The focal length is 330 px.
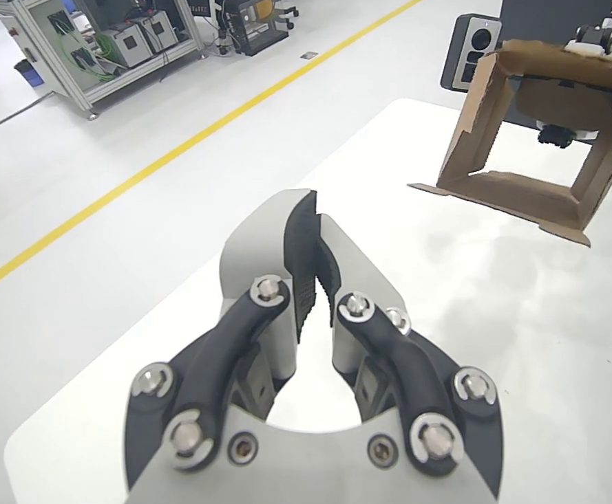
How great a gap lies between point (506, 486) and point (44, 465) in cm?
55.8

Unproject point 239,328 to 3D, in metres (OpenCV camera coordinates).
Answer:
(-0.017, 0.019, 0.085)

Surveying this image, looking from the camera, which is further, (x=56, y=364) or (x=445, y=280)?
(x=56, y=364)

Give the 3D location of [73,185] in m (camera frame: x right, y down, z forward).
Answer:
(-1.467, -0.411, 2.021)

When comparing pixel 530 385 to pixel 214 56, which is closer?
pixel 530 385

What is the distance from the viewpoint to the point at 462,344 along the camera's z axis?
0.418 metres

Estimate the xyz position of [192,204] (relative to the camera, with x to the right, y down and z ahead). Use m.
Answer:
(-0.591, -0.247, 1.706)

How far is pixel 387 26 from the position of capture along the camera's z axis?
2.595 metres

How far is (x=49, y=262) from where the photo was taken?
5.451 feet

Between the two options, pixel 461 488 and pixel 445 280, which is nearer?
pixel 461 488

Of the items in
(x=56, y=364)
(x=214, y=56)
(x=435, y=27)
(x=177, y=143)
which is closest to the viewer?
(x=56, y=364)

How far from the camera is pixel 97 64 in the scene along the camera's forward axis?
2.404 meters

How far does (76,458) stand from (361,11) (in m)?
3.672

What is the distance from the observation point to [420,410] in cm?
7.2

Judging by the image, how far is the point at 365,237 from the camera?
21.54 inches

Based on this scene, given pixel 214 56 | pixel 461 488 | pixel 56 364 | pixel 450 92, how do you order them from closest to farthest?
pixel 461 488 < pixel 56 364 < pixel 450 92 < pixel 214 56

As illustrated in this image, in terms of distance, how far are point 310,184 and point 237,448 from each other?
60.3 cm

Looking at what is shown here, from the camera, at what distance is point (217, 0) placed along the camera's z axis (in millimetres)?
2618

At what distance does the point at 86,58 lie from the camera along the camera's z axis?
234.8cm

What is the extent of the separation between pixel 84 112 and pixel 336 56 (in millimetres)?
2064

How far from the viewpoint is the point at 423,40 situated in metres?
2.332

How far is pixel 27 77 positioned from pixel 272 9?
2.704m

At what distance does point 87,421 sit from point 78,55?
2.893 m
